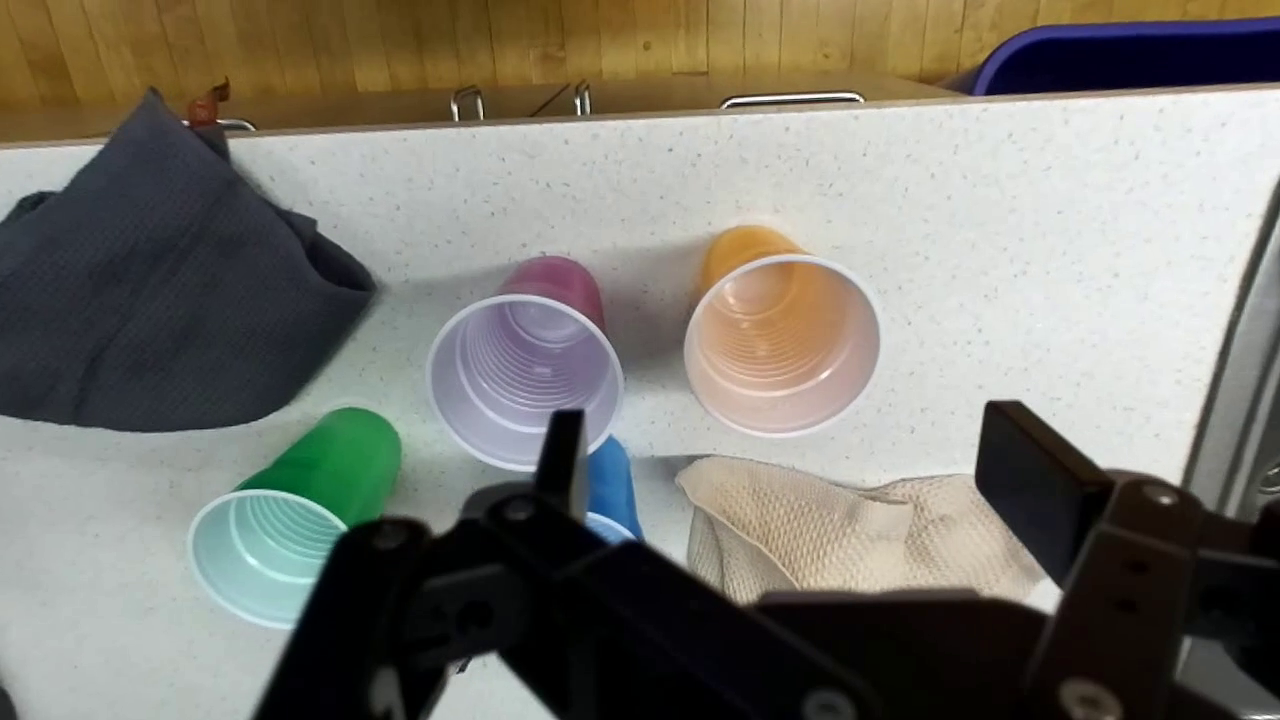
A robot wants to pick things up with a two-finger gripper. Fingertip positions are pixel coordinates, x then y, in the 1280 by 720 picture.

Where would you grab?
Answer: [[203, 484], [326, 579]]

